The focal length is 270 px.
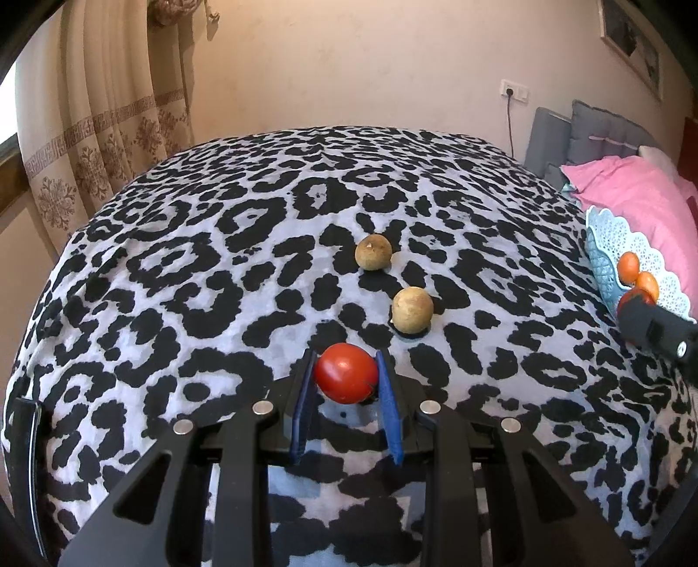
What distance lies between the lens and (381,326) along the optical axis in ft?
0.542

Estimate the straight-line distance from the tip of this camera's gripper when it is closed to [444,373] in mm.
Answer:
60

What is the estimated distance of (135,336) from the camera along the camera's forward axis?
148 mm

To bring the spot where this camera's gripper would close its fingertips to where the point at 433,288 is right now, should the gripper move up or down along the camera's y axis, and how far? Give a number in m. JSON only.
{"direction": "up", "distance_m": 0.034}

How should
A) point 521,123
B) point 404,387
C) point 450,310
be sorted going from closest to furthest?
point 404,387, point 450,310, point 521,123

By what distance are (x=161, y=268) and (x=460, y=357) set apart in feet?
0.794

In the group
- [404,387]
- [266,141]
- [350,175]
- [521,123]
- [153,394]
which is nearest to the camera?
[404,387]

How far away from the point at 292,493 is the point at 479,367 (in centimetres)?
12.6

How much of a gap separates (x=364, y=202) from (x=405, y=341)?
6.23 inches

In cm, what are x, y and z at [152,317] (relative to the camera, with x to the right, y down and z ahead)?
(-14.2, 2.2, 16.0)

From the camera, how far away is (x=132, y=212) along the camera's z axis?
24.7cm

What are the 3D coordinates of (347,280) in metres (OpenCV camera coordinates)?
(0.001, -0.005, 0.192)

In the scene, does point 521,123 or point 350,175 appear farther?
point 521,123

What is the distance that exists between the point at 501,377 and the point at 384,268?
0.115 m

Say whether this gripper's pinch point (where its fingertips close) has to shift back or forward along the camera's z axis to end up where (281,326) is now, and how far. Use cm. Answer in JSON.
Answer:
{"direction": "forward", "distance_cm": 3.2}

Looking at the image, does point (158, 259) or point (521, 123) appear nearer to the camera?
point (158, 259)

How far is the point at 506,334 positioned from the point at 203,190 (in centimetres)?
34.4

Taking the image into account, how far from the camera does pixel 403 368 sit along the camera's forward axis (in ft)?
0.478

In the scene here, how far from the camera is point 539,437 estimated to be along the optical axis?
0.350ft

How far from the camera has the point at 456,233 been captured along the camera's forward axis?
0.765 feet

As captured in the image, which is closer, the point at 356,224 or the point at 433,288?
the point at 433,288

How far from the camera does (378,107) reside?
3.204 feet

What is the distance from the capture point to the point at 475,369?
143 mm

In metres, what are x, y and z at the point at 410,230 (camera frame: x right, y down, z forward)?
(0.058, -0.051, 0.234)

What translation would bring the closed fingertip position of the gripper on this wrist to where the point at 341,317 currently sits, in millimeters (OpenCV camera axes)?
(-3, -16, 39)

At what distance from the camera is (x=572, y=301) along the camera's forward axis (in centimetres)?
17.9

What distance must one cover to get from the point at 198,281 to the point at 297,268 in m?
0.080
